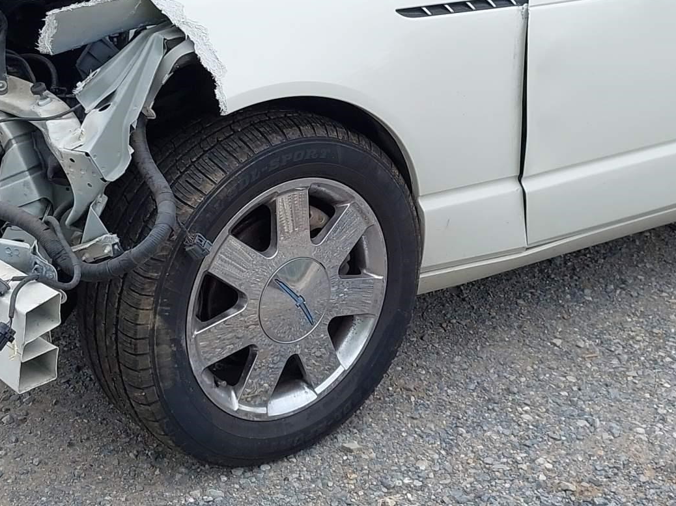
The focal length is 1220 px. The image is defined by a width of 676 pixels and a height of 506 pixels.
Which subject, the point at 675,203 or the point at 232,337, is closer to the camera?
the point at 232,337

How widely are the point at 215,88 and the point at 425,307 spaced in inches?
53.8

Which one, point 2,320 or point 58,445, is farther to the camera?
point 58,445

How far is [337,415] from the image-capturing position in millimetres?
2915

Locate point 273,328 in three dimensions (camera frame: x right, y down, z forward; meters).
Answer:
(-0.14, 0.16, 2.73)

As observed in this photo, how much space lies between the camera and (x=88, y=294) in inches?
103

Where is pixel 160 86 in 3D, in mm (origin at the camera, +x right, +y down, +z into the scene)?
(-359, -337, 2458)

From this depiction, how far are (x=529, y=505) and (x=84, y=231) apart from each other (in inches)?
46.1

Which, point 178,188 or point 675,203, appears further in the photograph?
point 675,203

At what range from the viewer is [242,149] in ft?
8.28

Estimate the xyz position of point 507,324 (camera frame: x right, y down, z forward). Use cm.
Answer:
(49, 20, 355)

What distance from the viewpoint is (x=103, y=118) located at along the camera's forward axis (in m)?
2.40

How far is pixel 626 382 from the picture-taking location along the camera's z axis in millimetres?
3302

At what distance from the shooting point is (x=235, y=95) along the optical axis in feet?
7.98

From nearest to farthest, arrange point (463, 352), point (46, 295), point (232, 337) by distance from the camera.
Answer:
point (46, 295) < point (232, 337) < point (463, 352)

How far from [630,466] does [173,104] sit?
4.54ft

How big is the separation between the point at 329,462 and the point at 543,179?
0.87 m

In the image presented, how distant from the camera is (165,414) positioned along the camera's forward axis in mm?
2622

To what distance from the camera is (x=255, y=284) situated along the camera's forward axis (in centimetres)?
266

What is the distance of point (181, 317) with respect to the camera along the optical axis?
2557 millimetres

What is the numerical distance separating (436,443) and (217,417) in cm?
59

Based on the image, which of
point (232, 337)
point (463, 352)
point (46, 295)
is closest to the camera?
point (46, 295)

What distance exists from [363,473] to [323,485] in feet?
0.35
